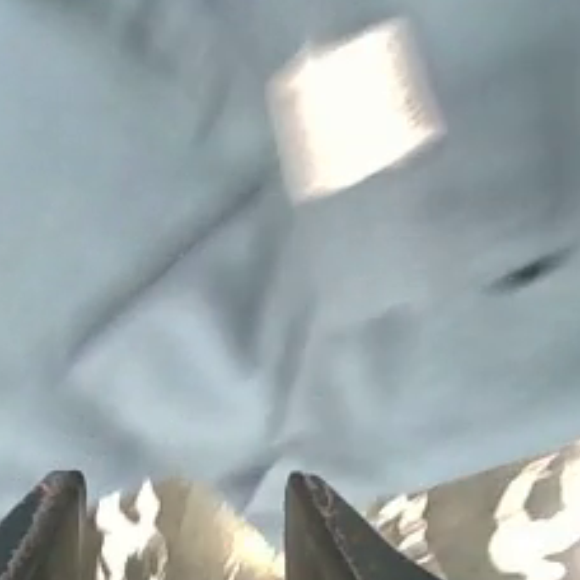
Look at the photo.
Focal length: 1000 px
### Can the hand, opened 60 mm, get around the white label @ 357,105?
yes

### Range to the cloth @ 209,235? A rough figure will do. Reply in plain English.
It's about 279 mm away.

